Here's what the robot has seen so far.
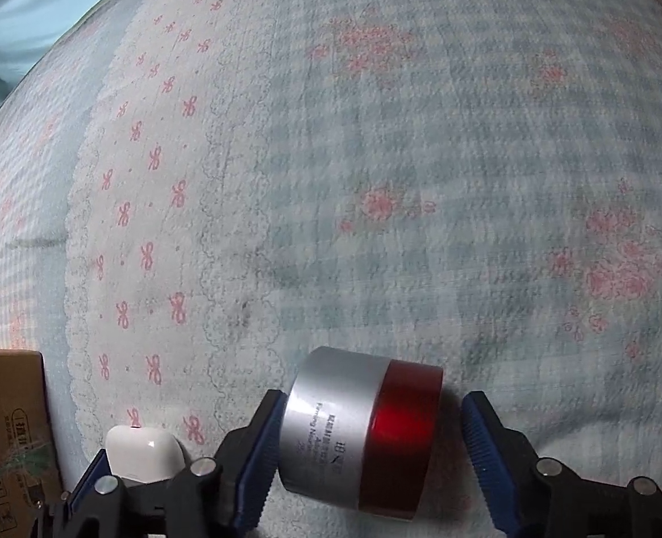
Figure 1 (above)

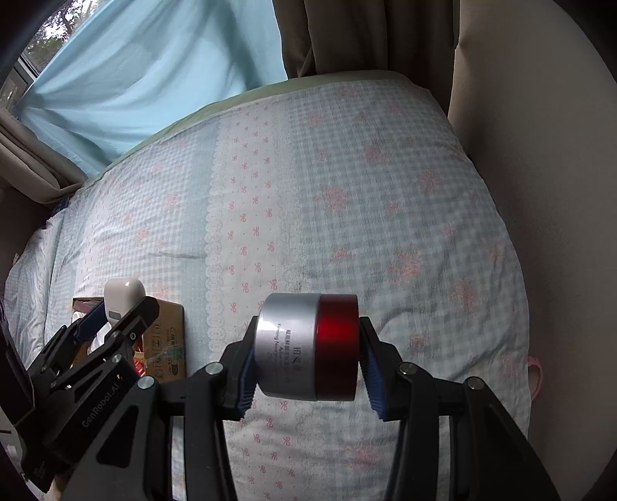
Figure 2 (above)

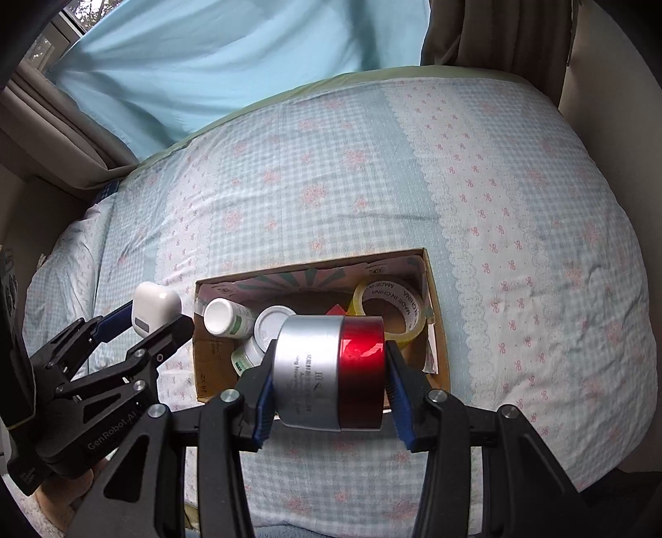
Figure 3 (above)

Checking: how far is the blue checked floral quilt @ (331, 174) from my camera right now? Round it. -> 0.43 metres
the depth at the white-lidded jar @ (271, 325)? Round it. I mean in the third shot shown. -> 0.33 metres
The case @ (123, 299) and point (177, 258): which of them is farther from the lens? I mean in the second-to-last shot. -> point (177, 258)
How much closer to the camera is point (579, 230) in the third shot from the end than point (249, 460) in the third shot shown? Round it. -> 0.22 metres
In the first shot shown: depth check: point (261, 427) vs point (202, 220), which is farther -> point (202, 220)
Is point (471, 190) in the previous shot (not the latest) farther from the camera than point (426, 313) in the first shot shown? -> yep
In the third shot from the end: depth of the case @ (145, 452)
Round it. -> 0.14 metres
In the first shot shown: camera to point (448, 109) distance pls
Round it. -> 0.14 metres
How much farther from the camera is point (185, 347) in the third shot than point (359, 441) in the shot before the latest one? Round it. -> 0.17 metres
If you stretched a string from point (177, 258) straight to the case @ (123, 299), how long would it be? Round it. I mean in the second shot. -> 0.30 metres
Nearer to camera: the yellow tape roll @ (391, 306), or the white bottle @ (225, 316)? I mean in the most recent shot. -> the white bottle
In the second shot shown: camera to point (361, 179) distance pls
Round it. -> 0.37 metres
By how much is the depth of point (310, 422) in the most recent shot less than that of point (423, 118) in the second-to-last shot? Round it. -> 0.30 metres
